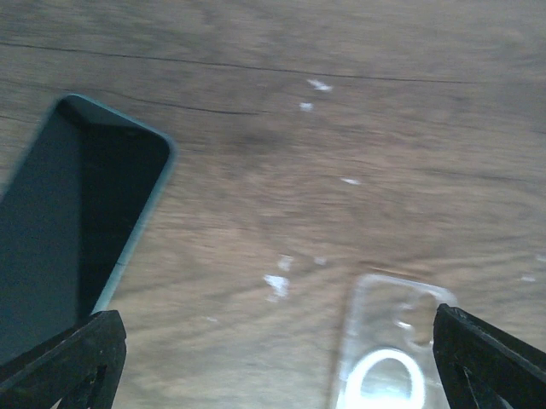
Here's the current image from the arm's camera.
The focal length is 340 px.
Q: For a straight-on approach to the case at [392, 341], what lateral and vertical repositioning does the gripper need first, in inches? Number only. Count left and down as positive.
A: (-3.1, 4.4)
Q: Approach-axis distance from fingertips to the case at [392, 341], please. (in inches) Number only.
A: 3.9
